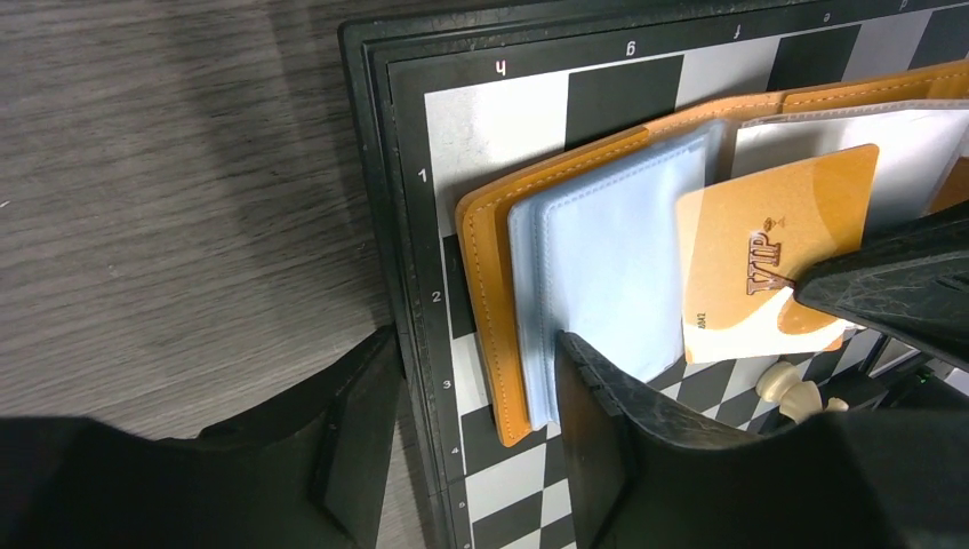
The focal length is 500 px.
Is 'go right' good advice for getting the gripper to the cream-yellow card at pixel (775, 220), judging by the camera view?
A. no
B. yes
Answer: B.
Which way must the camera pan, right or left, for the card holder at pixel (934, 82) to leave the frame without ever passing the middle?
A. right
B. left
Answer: B.
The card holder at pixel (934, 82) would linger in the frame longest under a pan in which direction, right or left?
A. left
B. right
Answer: B.
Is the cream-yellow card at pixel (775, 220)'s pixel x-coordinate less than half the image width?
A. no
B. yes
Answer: A.
